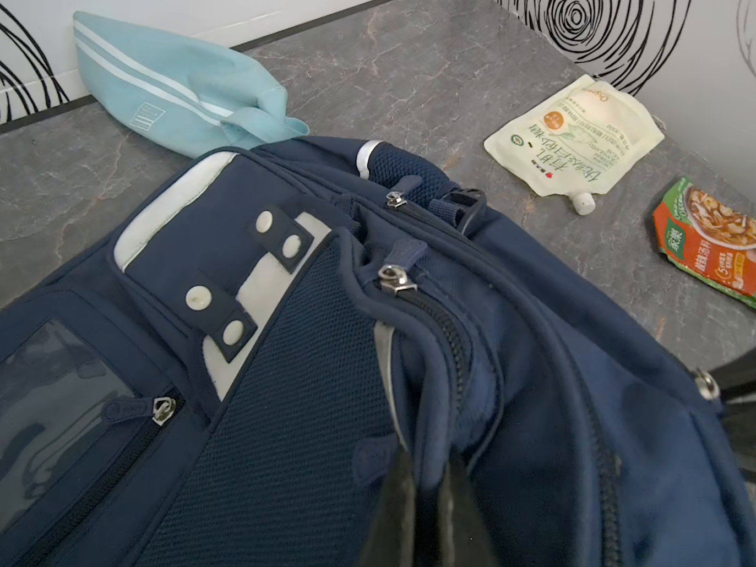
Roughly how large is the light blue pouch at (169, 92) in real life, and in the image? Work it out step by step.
Physical span ≈ 22.7 cm
Opposite edges: (79, 69), (308, 127)
Span in the image = √((308 - 79)² + (127 - 69)²) = 236 px
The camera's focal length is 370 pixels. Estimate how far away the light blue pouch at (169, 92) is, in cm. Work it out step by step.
Depth = focal length × physical span / span in the image = 370 × 22.7 / 236 = 35.6 cm
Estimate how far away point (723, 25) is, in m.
0.455
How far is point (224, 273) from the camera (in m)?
0.251
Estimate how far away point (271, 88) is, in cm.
34.2
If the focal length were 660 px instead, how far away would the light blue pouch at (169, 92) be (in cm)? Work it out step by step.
Depth = focal length × physical span / span in the image = 660 × 22.7 / 236 = 63.5 cm
